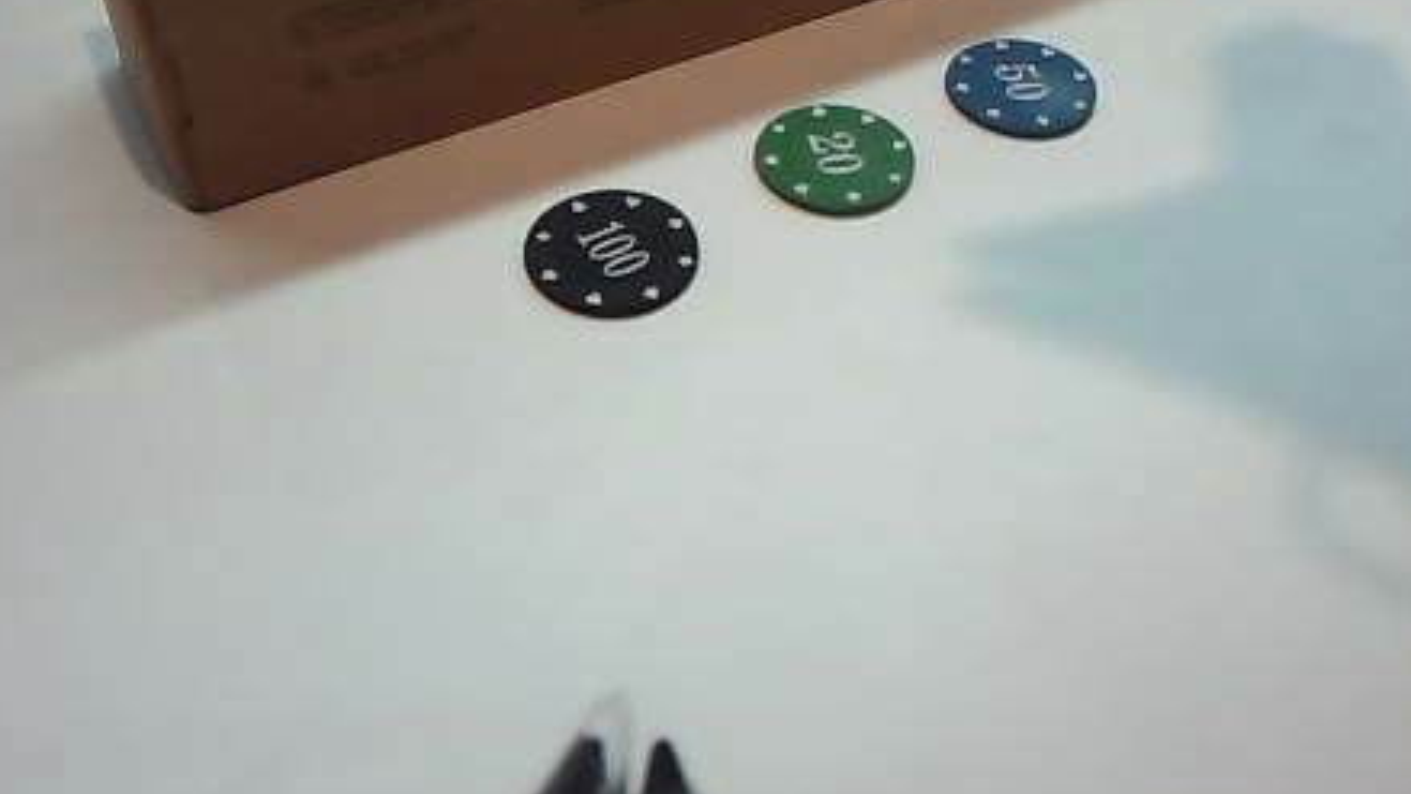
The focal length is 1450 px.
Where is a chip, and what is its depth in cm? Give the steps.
Location: (609, 252)
Opposite edges: (525, 253), (699, 253)
Size in the image = 699 − 525 = 174 px
Real size ≈ 3.8 cm
Depth = focal length × real size ÷ size in the image = 1450 × 3.8 ÷ 174 = 31.7 cm
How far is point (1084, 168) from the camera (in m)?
0.349
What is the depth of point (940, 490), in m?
0.278
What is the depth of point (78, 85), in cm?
35.4
